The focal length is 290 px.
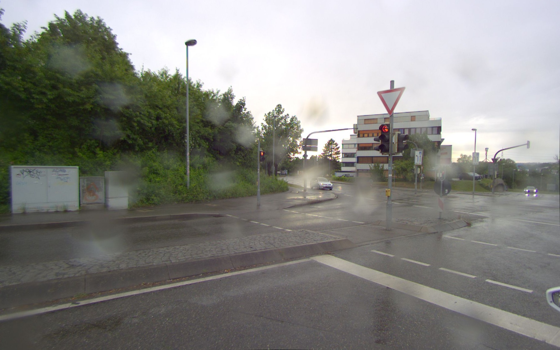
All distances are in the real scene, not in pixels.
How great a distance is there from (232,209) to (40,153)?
8281 mm

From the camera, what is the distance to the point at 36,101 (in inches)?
468

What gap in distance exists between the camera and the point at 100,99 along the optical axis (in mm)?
13215

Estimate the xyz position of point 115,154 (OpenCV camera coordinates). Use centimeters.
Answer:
(-822, -107, 1418)

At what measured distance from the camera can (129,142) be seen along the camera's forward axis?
16076mm

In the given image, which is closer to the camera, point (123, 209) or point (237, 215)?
point (237, 215)

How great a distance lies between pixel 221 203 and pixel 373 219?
1004cm

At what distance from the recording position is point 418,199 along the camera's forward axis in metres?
10.5

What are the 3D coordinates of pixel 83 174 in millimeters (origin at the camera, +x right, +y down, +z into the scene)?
(-8348, -115, 12067)

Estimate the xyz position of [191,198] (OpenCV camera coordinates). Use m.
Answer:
(-4.71, 1.09, 14.98)

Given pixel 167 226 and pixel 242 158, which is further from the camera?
pixel 242 158

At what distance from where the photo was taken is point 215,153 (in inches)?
882

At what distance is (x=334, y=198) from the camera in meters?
19.6

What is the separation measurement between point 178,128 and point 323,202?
998 cm

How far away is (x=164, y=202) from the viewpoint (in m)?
13.5

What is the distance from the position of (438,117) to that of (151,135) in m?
64.6

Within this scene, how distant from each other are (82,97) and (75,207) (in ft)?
17.0

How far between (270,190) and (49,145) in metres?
13.9

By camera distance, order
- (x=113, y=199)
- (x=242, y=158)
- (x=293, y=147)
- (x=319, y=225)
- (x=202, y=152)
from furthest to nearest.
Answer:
(x=293, y=147)
(x=242, y=158)
(x=202, y=152)
(x=113, y=199)
(x=319, y=225)

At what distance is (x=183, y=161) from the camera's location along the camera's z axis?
58.9 feet

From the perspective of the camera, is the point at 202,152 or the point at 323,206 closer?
the point at 323,206

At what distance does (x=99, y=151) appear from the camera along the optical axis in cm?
1332

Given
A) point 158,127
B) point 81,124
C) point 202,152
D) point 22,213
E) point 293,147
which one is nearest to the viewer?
point 22,213
